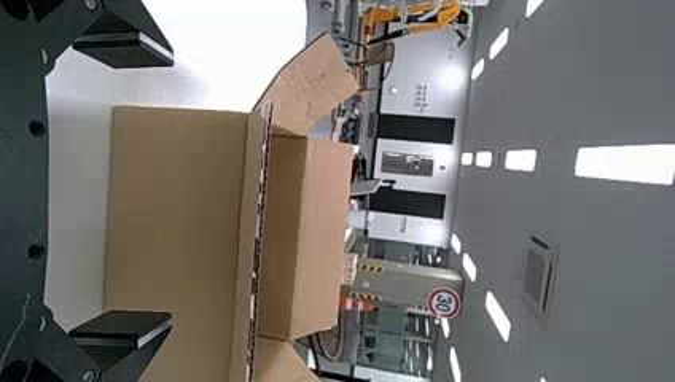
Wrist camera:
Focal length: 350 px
From where the picture was taken, the spot at [519, 153] is about 525 cm away.
The distance from the camera to the spot at [631, 37] is 285 cm.
Straight-line distance, the spot at [405, 245] to the spot at [585, 94]: 790 cm.
Of the spot at [656, 131] and the spot at [492, 250], the lower depth value goes to the spot at [656, 131].
